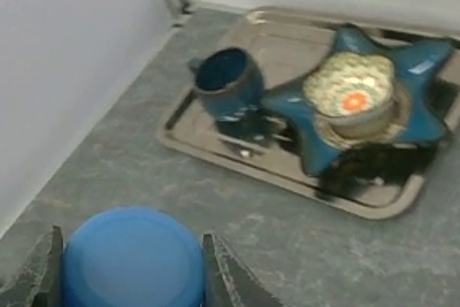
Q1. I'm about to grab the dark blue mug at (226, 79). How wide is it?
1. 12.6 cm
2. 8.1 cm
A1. 2.

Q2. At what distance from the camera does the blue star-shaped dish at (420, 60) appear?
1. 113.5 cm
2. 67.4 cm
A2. 2.

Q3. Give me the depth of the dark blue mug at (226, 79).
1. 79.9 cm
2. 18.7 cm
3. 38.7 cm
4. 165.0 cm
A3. 1.

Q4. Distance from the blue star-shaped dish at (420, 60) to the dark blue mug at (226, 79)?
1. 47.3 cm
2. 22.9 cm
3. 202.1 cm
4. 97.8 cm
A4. 2.

